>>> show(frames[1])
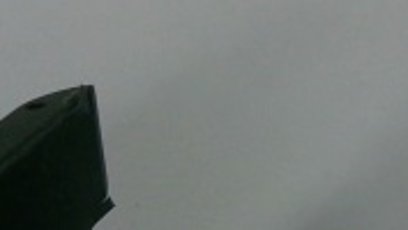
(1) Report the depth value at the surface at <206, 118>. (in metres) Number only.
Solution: 0.185
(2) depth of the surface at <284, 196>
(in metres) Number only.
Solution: 0.165
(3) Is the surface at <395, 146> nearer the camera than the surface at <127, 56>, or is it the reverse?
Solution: surface at <395, 146>
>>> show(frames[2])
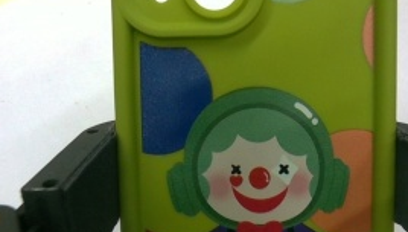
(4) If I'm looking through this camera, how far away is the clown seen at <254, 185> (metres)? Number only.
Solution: 0.079
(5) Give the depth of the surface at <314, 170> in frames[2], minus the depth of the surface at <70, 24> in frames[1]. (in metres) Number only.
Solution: -0.139
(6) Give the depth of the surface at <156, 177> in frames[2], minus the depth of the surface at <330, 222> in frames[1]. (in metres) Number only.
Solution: -0.076
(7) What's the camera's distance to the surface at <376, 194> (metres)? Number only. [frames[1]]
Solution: 0.160
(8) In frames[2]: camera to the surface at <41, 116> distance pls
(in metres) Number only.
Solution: 0.229
